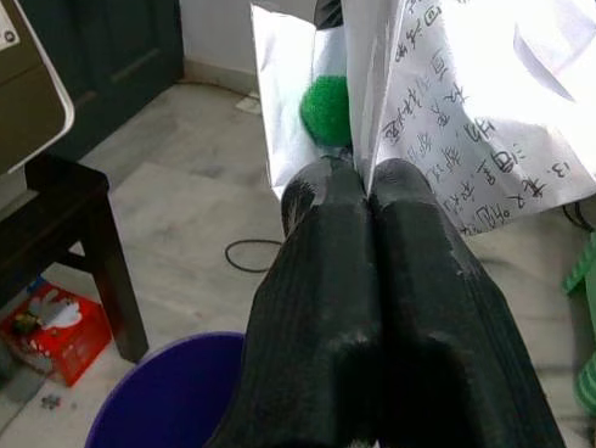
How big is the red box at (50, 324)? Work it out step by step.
True size: about 16.2 cm
Opposite edges: (24, 302), (92, 360)
Apparent size = sqrt((92 - 24)^2 + (360 - 302)^2) = 89 px
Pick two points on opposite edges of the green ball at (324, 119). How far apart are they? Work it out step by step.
True size: about 1.7 cm
Opposite edges: (322, 76), (326, 145)
Apparent size = sqrt((326 - 322)^2 + (145 - 76)^2) = 69 px
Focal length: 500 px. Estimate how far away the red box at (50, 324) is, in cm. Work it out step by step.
Depth = focal length * true size / apparent size = 500 * 16.2 / 89 = 91.0 cm
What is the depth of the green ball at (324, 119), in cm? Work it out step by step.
Depth = focal length * true size / apparent size = 500 * 1.7 / 69 = 12.3 cm
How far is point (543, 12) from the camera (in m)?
0.12
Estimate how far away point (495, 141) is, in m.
0.11
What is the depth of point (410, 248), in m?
0.07
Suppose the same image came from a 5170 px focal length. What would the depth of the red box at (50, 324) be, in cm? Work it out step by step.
Depth = focal length * true size / apparent size = 5170 * 16.2 / 89 = 941.1 cm
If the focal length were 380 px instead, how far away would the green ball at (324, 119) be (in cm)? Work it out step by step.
Depth = focal length * true size / apparent size = 380 * 1.7 / 69 = 9.4 cm
